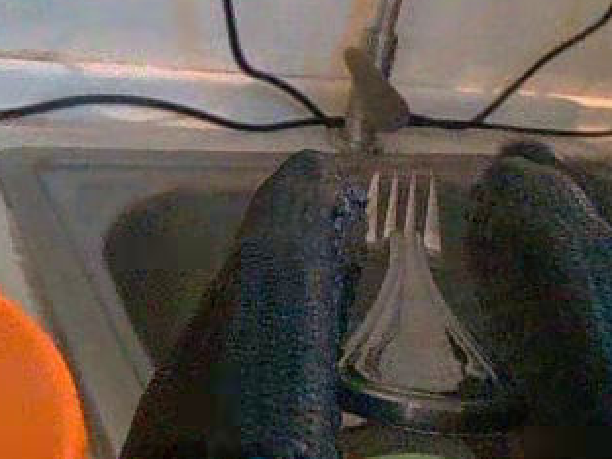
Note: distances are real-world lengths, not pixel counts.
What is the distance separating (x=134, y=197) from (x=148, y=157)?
0.166ft

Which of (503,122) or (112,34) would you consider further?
(503,122)

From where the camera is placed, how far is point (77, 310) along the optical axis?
33.1 cm

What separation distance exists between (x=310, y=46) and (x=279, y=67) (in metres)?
0.030

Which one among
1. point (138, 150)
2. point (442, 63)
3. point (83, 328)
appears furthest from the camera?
point (442, 63)

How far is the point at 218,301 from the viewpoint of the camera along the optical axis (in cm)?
7.3

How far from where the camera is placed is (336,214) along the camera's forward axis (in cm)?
8.9

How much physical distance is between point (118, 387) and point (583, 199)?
0.233m

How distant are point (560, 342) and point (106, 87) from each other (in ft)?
1.633

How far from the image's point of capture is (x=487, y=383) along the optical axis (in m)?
0.086

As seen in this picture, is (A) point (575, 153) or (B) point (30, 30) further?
(A) point (575, 153)

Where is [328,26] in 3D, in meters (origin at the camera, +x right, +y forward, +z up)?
(0.017, 0.600, 0.156)

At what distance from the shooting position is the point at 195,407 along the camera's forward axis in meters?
0.064

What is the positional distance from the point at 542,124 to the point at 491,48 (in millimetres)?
101

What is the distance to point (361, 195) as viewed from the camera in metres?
0.104

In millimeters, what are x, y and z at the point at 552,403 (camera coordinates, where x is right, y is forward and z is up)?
(22, 71, -15)

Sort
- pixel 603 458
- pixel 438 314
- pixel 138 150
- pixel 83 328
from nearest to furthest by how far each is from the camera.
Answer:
1. pixel 603 458
2. pixel 438 314
3. pixel 83 328
4. pixel 138 150

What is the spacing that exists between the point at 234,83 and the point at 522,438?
51.5 centimetres

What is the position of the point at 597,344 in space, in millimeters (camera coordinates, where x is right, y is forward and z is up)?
(24, 66, -10)

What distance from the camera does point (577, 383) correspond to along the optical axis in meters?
0.067

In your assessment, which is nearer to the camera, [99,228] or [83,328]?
[83,328]

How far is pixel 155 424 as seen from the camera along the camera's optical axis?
67mm

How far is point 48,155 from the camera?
1.514ft
